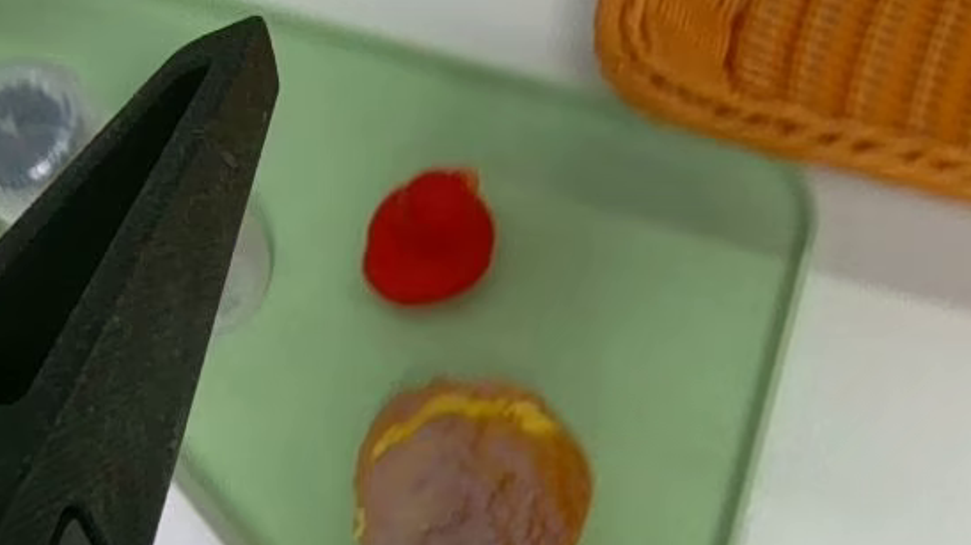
I'd like to know the width of the red toy seen at (432, 235). In cm, please. A rough figure will do. Reply in plain English.
=> About 4cm across.
